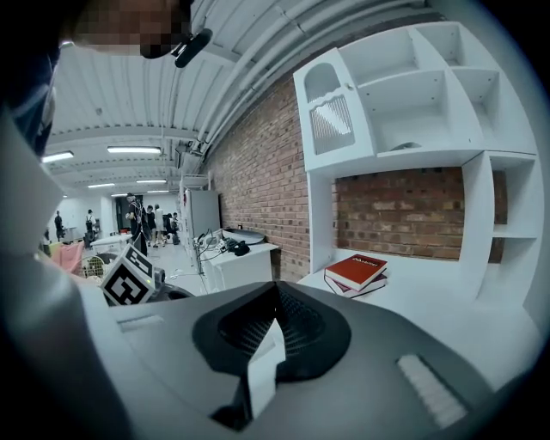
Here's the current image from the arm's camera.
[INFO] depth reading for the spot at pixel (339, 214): 0.78 m
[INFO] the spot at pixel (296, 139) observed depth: 0.95 m
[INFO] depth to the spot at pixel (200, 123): 2.09 m
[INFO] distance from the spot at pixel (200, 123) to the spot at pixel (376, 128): 3.02 m
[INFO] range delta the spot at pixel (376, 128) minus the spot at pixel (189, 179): -2.13 m
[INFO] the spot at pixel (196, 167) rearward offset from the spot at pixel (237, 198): 1.56 m
